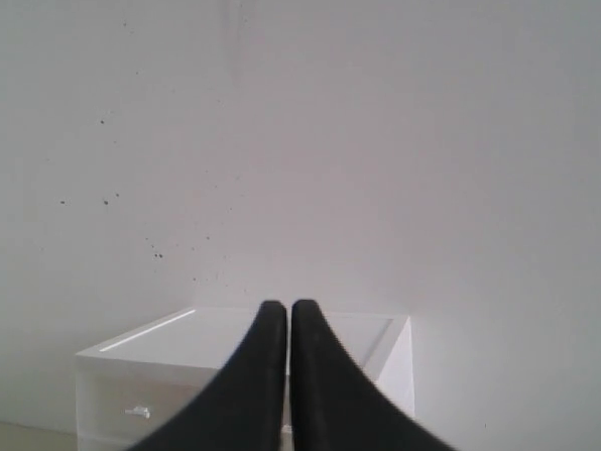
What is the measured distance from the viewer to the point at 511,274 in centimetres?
63.7

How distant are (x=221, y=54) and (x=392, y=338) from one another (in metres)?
0.47

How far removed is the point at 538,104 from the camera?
0.60 metres

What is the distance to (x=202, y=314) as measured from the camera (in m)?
0.77

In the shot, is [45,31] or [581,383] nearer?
[581,383]

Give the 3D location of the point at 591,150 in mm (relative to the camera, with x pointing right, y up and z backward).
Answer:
(341, 88, -587)

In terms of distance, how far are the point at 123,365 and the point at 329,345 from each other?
1.736 feet

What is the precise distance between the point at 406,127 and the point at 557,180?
19.0 centimetres

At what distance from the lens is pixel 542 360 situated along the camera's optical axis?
641 mm

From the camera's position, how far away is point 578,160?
23.37 inches

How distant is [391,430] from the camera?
6.8 centimetres

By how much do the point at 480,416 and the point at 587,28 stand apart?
499 millimetres

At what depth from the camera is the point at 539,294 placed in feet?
2.07

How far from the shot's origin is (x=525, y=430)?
2.167ft

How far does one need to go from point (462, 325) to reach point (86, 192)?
0.63 meters

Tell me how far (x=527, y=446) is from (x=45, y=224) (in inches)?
32.59

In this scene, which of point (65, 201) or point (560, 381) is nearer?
point (560, 381)

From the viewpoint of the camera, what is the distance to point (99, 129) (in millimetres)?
820

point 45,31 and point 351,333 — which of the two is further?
point 45,31

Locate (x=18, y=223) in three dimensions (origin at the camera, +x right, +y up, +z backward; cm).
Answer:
(-51.3, 0.4, -90.9)

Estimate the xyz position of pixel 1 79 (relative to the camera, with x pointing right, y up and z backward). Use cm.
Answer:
(-53.4, 26.1, -88.0)
